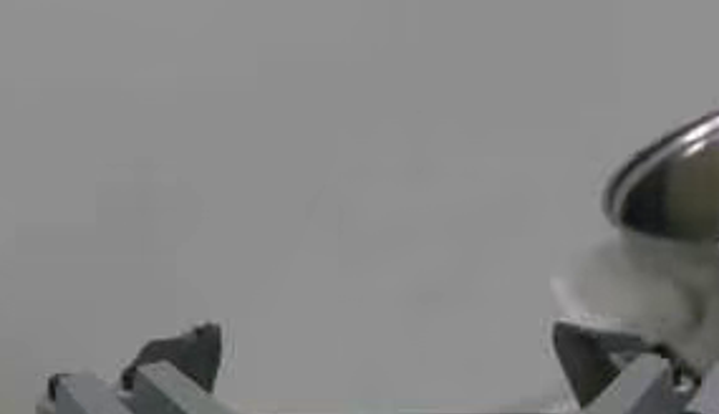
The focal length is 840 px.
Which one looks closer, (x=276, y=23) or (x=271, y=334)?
(x=276, y=23)

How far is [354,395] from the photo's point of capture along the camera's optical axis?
72.7cm

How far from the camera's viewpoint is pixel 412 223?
0.696 m

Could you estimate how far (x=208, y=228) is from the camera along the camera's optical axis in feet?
2.293

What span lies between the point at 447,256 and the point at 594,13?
22.9cm

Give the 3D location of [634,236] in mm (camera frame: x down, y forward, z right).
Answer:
(12, 351, 114)

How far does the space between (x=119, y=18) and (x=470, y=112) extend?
0.295 metres

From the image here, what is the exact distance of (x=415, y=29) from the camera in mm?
662

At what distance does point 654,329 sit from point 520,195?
343 millimetres

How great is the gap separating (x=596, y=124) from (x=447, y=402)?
265 millimetres

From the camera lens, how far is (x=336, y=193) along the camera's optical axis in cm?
69.1

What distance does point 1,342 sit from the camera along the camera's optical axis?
2.371ft

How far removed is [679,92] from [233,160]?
0.367 metres

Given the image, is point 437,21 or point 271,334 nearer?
point 437,21

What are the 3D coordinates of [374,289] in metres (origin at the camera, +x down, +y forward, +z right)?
(0.068, 0.707, 0.012)

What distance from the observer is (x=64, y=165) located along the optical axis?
2.262ft

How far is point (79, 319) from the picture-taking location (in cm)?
71.7

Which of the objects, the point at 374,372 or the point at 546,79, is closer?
the point at 546,79

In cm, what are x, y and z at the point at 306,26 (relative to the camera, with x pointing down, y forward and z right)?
(-14.5, 66.3, -4.3)

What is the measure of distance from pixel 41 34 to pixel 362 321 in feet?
1.171

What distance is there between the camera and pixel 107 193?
694 mm
